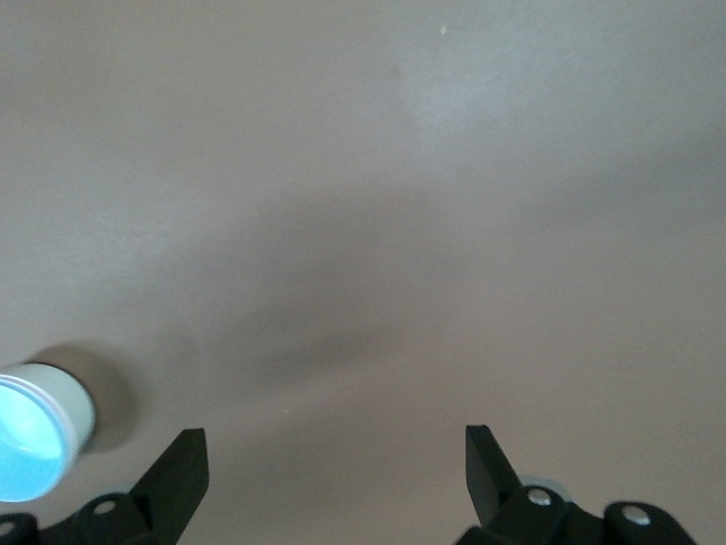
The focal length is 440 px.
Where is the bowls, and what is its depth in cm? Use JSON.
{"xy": [32, 437], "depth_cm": 40.0}
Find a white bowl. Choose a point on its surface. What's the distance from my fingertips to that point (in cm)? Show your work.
Where the fingertips would meet: at (336, 434), depth ≈ 16.4 cm
White bowl: at (74, 400), depth ≈ 40.5 cm
Ahead = object depth − fingertip depth = 40.5 − 16.4 = 24.1 cm
Right of the fingertips ≈ -26.1 cm
Down from the fingertips ≈ 5.8 cm
Distance = √(ahead² + right² + down²) = √(24.1² + (-26.1)² + 5.8²) = 36.0 cm
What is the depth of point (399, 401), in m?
0.413
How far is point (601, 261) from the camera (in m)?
0.365
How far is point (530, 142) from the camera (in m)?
0.343
